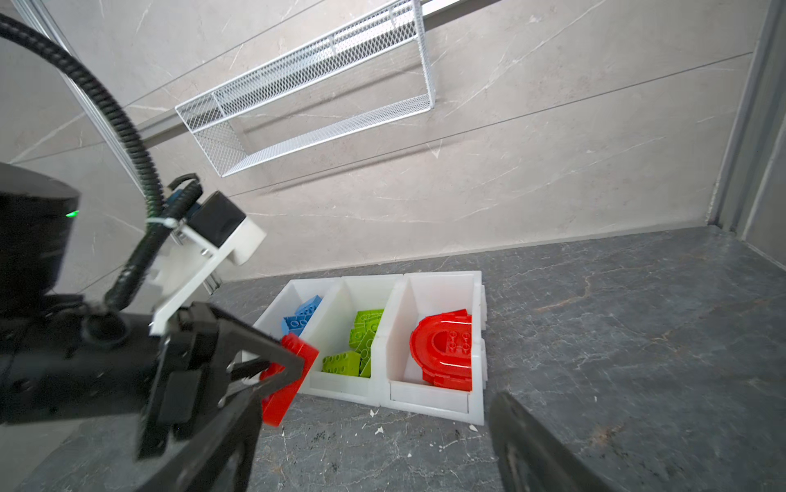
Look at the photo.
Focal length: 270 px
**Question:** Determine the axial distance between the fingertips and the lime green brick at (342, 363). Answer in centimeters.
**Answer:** The forward offset of the lime green brick at (342, 363) from the gripper's fingertips along the approach axis is 21.7 cm.

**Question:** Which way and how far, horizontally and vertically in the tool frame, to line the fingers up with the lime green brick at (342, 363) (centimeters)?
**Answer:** Aligning the claw with the lime green brick at (342, 363) in the end effector's frame takes 4.4 cm left and 22.7 cm down.

